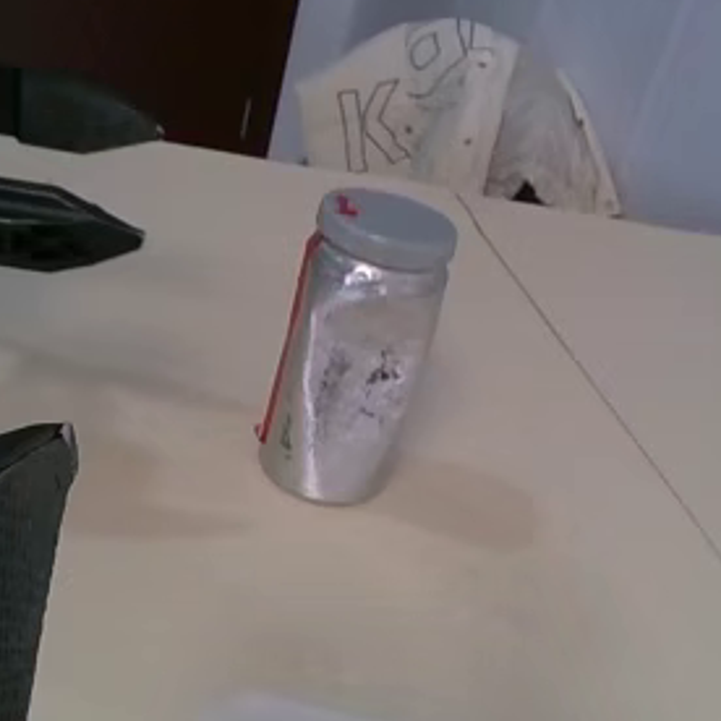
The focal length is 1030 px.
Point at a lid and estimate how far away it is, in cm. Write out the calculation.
Pixel: (380, 228)
Edges: (318, 212), (455, 246)
Size in the image = √((455 − 318)² + (246 − 212)²) = 141 px
True size ≈ 4.9 cm
Distance from the camera = focal length × true size ÷ size in the image = 1030 × 4.9 ÷ 141 = 35.8 cm
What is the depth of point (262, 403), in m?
0.440
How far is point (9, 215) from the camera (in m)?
0.300
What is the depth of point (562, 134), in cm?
129.6
